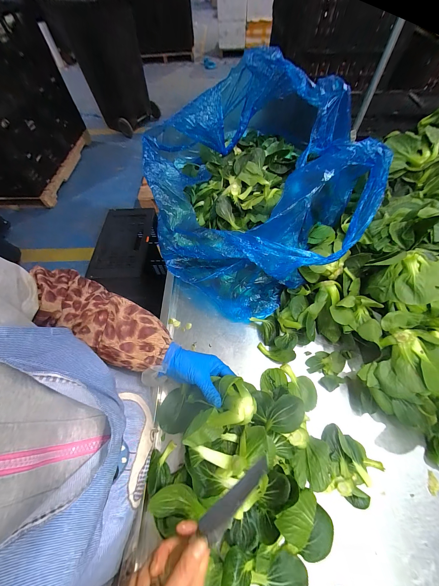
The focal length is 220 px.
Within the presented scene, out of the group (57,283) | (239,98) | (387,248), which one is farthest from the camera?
(239,98)

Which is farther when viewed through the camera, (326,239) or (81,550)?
(326,239)

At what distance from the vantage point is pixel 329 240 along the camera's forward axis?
484 mm

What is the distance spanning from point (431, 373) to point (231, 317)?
0.340m

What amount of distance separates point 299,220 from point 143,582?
0.470m

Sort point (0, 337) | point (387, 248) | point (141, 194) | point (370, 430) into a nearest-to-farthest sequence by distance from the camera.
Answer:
point (0, 337) < point (370, 430) < point (387, 248) < point (141, 194)

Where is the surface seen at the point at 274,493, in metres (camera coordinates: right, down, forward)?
(0.078, 0.283, 0.315)

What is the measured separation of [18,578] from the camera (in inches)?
5.72

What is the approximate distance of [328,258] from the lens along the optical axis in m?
0.339

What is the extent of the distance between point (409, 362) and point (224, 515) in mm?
344

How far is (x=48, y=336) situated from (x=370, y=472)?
49.0cm

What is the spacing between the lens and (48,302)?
0.291 metres

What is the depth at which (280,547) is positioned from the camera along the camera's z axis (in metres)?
0.310

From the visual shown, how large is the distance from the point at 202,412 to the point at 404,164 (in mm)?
797

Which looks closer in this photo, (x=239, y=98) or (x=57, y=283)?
(x=57, y=283)

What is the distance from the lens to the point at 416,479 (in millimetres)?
348

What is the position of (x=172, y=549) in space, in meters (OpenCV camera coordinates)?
(-0.054, 0.294, 0.255)

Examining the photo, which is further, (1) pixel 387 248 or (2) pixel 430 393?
(1) pixel 387 248

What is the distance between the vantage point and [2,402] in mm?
158

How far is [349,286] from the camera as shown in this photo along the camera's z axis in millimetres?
462

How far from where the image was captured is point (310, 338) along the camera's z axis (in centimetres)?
43.2

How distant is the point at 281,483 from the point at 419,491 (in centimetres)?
22.2

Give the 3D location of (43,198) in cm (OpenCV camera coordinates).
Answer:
(-141.4, -76.3, 179.4)
